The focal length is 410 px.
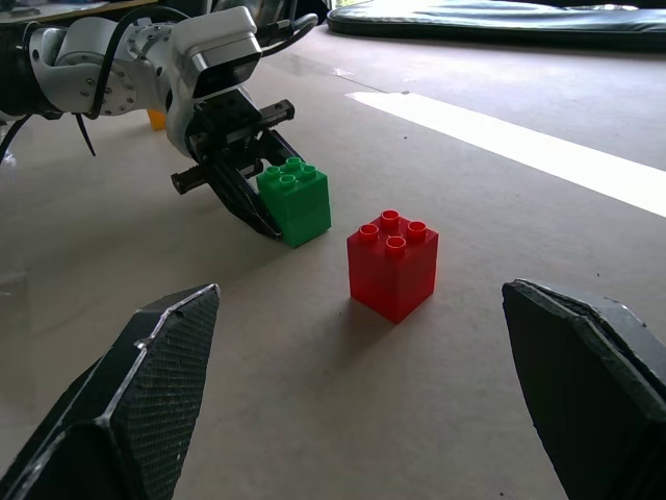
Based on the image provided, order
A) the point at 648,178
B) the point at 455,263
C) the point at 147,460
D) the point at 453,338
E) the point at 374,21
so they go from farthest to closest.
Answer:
1. the point at 374,21
2. the point at 648,178
3. the point at 455,263
4. the point at 453,338
5. the point at 147,460

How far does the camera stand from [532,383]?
85 millimetres

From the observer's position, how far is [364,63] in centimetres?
54.8

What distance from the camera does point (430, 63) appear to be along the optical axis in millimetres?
516

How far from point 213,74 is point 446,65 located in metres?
0.36

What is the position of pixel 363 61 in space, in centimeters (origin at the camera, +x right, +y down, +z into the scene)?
(4.8, -25.6, 55.3)

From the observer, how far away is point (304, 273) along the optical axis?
228 millimetres

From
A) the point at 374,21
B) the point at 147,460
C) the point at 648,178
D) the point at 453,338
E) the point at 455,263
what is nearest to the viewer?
the point at 147,460

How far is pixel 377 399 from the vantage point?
0.533 feet

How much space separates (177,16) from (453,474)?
33.8 centimetres

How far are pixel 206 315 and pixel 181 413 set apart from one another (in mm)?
23

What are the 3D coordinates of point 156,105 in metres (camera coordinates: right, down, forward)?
(-0.133, -0.113, 0.317)

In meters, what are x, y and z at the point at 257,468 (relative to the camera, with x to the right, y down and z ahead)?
(-0.025, 0.077, 0.145)

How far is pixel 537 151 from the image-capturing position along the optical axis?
0.31m

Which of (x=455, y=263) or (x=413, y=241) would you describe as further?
(x=455, y=263)

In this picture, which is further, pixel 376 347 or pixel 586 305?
pixel 376 347

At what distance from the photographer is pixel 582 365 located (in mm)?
68

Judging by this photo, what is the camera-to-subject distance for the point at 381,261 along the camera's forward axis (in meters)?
0.18

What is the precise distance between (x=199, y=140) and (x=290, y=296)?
5.02 inches

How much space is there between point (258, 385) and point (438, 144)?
24.6 cm

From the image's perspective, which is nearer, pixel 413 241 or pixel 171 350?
pixel 171 350

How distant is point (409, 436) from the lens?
0.490 ft

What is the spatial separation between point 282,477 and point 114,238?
7.91 inches
